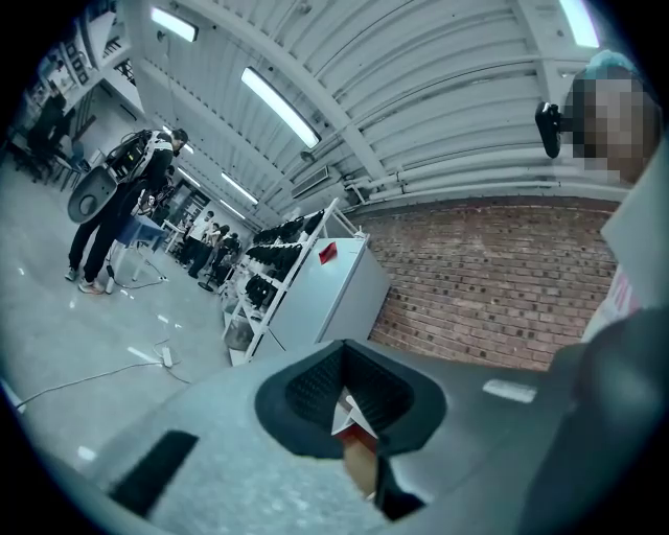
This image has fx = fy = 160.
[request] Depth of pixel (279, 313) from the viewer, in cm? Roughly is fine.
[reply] Roughly 113 cm from the viewpoint.
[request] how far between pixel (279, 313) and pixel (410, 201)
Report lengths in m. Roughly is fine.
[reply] That's roughly 1.88 m.
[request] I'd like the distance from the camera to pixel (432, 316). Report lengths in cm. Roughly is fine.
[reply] 102 cm.
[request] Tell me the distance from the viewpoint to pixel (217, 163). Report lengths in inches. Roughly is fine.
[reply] The depth is 127 in.
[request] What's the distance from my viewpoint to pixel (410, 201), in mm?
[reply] Somewhere near 1779 mm.
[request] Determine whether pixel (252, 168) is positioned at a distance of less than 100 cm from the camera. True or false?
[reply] false
